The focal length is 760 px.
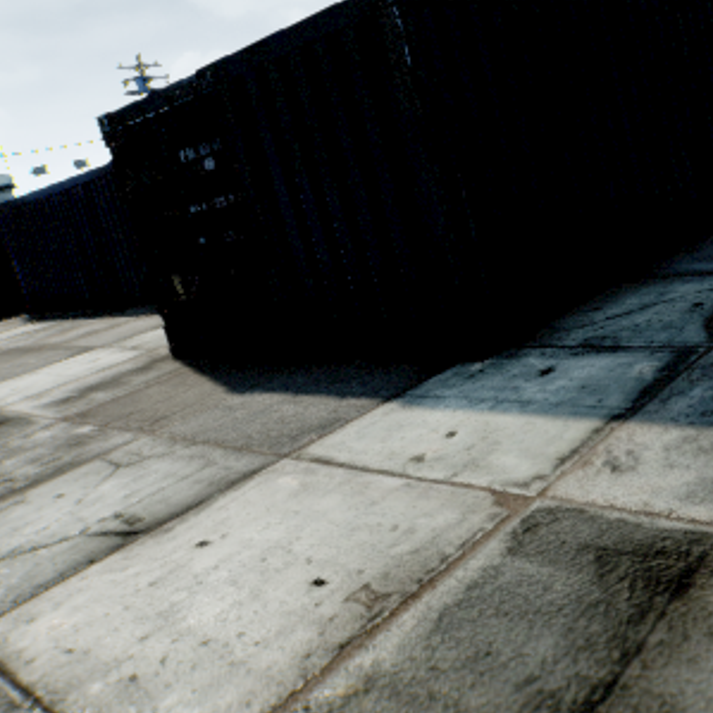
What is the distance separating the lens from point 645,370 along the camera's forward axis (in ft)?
15.8

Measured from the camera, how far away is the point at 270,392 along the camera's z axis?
23.3 feet

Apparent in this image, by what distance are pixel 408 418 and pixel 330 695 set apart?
2.63 meters

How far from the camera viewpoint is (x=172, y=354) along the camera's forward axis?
10130 mm

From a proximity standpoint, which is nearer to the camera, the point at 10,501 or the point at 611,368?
the point at 611,368

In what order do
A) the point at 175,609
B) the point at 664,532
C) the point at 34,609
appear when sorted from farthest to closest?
the point at 34,609, the point at 175,609, the point at 664,532

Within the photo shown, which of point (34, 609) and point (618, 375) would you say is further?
point (618, 375)

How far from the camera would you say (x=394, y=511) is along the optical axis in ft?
13.2

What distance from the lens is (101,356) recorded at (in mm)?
11855

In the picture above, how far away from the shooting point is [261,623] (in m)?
3.43

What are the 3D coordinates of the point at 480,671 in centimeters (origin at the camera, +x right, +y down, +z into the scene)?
(44, 104, 266)

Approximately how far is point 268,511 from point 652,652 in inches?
99.2

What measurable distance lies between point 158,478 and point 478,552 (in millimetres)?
2949

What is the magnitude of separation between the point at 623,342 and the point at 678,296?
1.15 m

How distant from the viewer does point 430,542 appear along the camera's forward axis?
11.8ft

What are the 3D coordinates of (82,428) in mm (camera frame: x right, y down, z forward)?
(-2432, 603, 7804)

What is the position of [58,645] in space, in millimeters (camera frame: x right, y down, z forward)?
(-1246, 1230, 3838)

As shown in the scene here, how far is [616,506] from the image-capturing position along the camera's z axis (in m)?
3.34

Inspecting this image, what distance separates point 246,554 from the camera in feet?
13.4

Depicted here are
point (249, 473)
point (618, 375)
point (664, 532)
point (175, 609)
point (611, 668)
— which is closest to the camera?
point (611, 668)

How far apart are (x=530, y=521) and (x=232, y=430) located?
3290 millimetres

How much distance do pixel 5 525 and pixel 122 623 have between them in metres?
2.21

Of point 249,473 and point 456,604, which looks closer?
point 456,604
